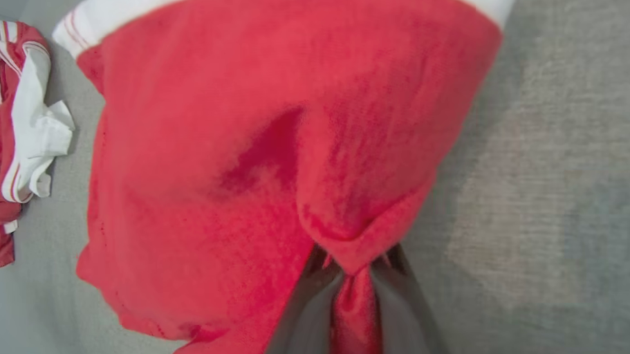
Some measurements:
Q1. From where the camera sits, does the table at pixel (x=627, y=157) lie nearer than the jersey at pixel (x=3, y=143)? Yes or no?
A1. Yes.

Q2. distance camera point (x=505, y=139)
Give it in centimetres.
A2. It's roughly 9.3 cm from the lens.

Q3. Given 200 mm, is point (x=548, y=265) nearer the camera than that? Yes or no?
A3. Yes.

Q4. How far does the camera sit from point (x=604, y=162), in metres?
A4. Close to 0.079 m.

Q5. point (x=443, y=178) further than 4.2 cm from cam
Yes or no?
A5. Yes.

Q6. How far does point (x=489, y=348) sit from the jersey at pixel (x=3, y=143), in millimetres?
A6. Looks like 424 mm.

